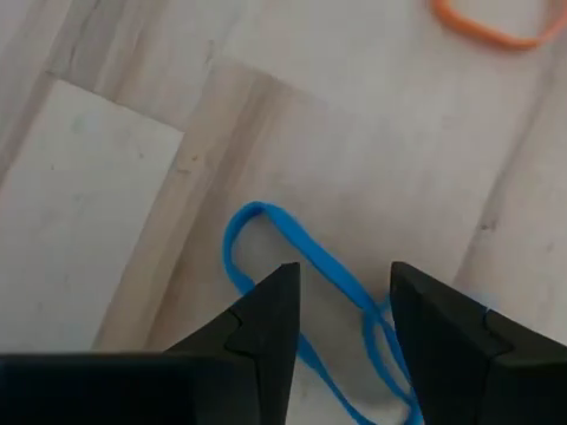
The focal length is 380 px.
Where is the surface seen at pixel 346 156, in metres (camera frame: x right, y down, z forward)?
(0.019, -0.017, 0.114)

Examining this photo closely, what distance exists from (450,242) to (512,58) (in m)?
0.061

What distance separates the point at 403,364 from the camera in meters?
0.110

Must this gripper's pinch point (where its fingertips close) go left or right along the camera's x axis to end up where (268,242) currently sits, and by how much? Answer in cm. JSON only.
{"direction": "left", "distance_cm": 2.3}

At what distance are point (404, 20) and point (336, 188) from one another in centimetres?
5.6

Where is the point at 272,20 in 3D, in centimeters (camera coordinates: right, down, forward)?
(-0.3, -5.8, 11.6)

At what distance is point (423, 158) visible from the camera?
0.113 m

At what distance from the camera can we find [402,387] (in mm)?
110

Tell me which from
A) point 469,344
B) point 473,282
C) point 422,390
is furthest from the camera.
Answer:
point 473,282

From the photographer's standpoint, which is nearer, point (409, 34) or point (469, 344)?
point (469, 344)

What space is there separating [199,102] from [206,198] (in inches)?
1.14

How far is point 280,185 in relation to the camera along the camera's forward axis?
0.114 m

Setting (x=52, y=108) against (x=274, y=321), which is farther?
(x=52, y=108)

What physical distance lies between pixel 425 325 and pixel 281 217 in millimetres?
50

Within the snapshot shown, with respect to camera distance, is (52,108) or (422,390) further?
(52,108)

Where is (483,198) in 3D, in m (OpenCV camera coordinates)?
(0.061, -0.004, 0.112)

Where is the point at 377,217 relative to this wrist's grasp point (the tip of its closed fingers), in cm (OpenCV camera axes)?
(1.0, -1.8, 0.4)

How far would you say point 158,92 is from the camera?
0.116 metres

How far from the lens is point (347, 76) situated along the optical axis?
0.114 meters

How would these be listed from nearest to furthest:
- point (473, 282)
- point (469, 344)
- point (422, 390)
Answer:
point (469, 344), point (422, 390), point (473, 282)

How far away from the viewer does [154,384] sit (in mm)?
35

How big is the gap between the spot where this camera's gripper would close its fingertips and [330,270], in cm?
0.6

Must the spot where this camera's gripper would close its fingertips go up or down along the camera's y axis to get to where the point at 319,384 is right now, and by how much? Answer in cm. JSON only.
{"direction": "down", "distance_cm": 3.1}

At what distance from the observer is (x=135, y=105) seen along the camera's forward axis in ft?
0.381

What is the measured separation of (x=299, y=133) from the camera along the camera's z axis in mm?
114

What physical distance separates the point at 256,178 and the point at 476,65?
2.99 inches

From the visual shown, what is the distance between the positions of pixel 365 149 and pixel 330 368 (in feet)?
0.217
